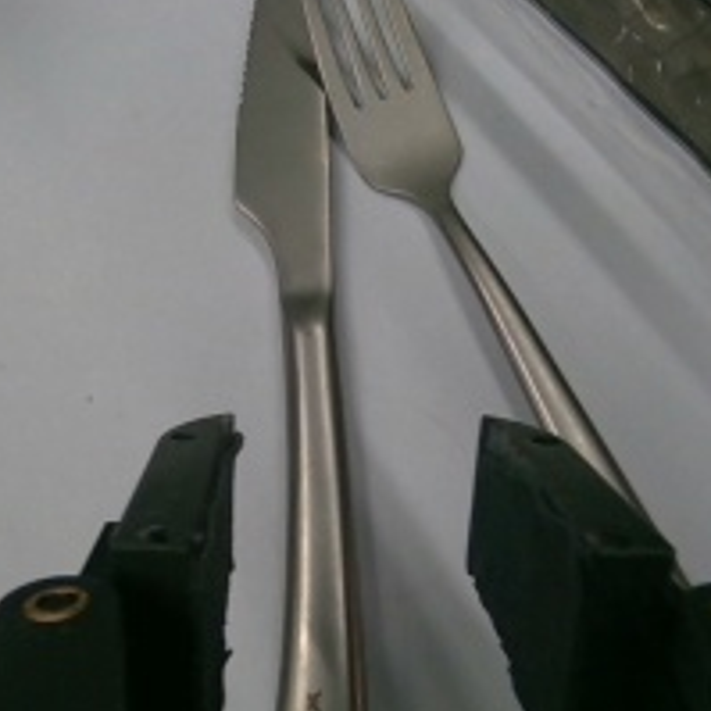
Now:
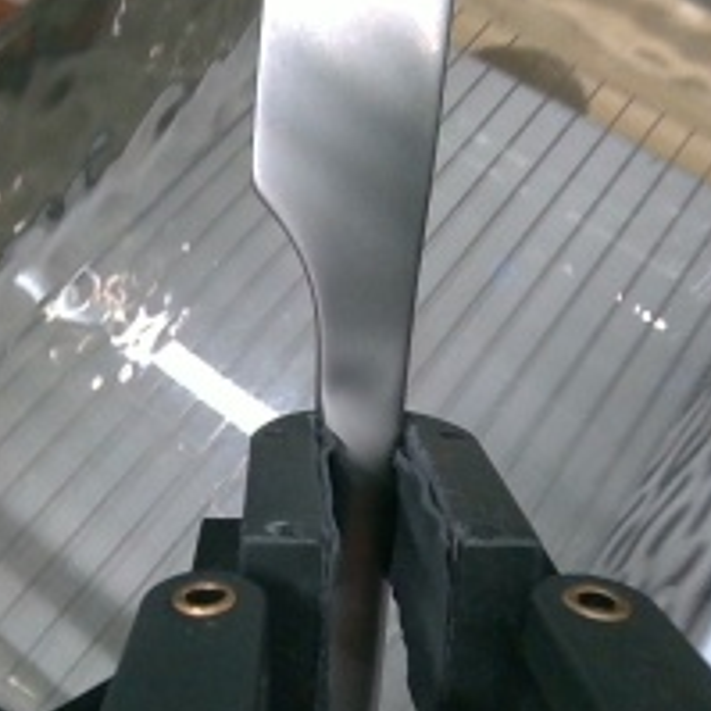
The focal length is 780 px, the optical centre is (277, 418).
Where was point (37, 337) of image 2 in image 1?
out of view
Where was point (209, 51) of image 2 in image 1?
out of view
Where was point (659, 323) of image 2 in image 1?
out of view
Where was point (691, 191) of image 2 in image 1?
out of view
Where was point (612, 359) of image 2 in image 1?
out of view
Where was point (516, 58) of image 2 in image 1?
out of view
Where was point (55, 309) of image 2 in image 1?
out of view
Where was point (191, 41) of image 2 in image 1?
out of view
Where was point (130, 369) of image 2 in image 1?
out of view
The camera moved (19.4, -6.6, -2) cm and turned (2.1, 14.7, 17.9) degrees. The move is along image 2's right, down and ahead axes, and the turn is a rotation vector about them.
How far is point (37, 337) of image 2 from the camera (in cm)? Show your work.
Same point in image 1: out of view, so can't triangulate
Depth ≈ 20.3 cm
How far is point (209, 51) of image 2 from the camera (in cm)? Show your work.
Same point in image 1: out of view, so can't triangulate
Depth ≈ 22.2 cm
